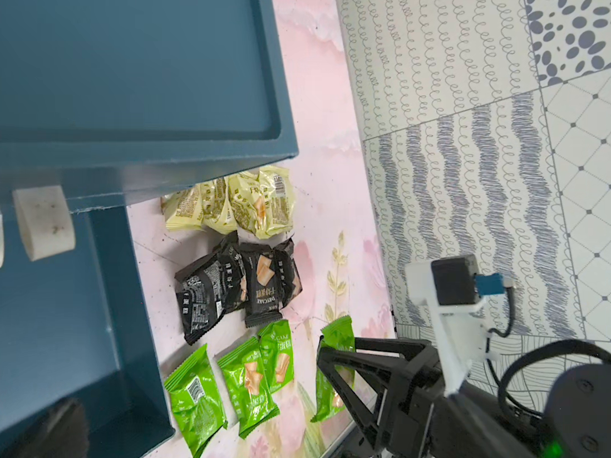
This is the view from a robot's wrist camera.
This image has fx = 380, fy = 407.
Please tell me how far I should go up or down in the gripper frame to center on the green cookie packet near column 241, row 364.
down: 0.22 m
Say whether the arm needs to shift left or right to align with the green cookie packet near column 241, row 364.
left
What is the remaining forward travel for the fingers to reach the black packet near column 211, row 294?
approximately 0.22 m
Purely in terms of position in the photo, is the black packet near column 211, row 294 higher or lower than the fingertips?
higher
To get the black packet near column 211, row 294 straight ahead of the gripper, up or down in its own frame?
down
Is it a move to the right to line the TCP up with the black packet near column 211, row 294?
no
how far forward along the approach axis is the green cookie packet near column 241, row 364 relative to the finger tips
approximately 0.22 m
